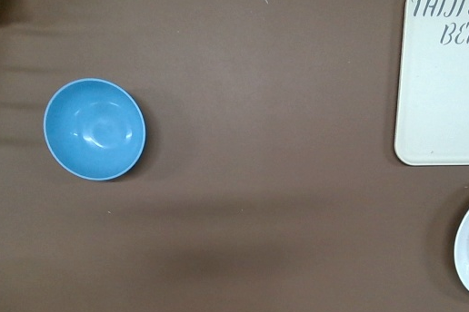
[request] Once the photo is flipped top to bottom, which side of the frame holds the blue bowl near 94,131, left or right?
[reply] Left
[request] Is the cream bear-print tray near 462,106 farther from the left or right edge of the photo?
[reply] Left
